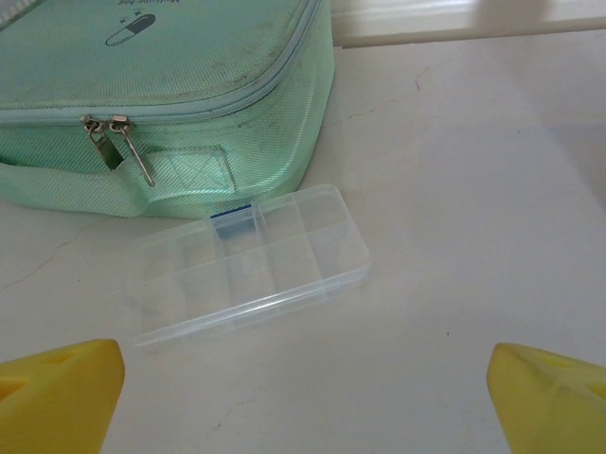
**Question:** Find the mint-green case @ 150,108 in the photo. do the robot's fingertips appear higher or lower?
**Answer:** lower

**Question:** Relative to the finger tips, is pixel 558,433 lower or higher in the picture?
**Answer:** lower

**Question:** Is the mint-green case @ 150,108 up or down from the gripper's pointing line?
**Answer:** up

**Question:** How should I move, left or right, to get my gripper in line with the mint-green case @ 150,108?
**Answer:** left

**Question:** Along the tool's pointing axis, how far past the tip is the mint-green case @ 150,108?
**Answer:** approximately 0.114m

